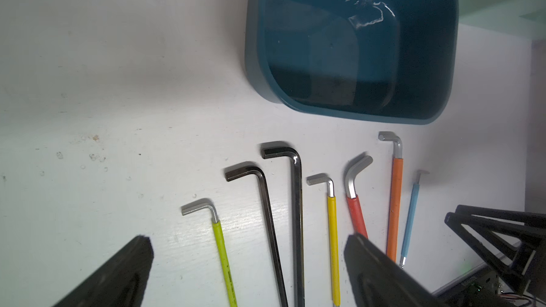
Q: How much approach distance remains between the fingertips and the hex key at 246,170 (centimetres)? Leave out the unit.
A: 11.0
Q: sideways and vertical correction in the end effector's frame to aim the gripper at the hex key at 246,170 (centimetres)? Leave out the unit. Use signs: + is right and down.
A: (-0.4, 4.6)
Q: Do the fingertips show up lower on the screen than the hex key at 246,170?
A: yes
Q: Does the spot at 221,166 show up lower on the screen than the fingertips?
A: no
